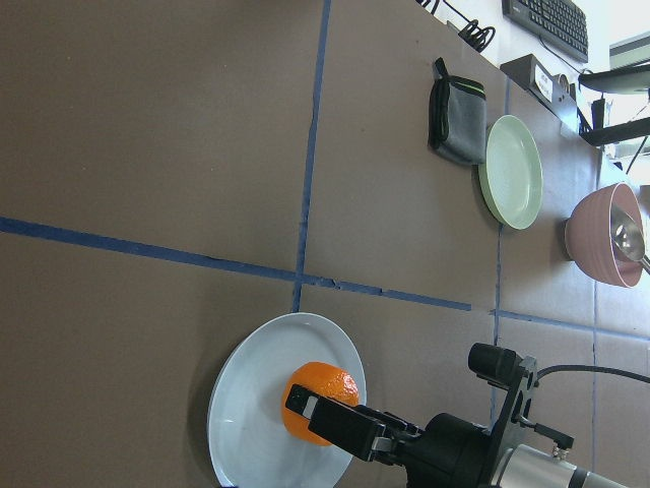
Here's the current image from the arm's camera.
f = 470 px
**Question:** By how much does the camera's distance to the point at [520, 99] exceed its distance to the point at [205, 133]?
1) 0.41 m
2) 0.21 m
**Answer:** 1) 0.41 m

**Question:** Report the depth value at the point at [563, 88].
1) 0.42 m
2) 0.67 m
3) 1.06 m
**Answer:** 3) 1.06 m

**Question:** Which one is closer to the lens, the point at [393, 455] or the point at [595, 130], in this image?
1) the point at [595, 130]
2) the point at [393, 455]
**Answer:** 2) the point at [393, 455]

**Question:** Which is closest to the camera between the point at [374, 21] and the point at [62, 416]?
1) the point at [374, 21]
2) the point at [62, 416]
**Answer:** 2) the point at [62, 416]

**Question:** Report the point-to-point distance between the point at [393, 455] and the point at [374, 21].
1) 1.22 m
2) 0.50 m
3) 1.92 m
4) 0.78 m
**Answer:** 2) 0.50 m

